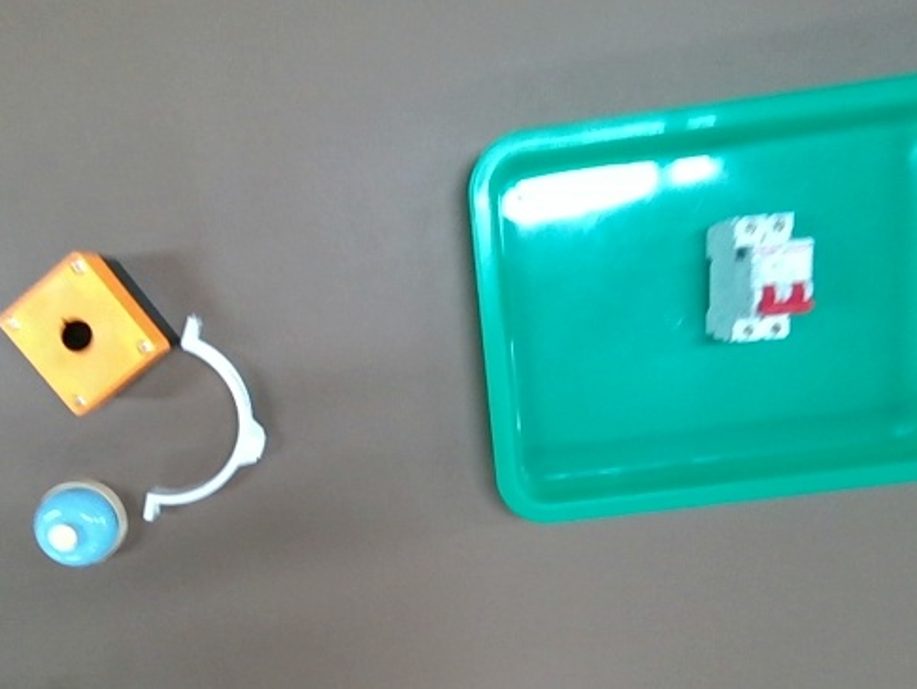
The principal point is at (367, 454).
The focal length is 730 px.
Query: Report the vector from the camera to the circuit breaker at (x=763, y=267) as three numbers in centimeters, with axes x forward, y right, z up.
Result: [44.2, 24.2, 11.4]
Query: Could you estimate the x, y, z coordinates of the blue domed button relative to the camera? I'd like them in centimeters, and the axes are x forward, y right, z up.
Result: [52.3, -20.5, -4.6]
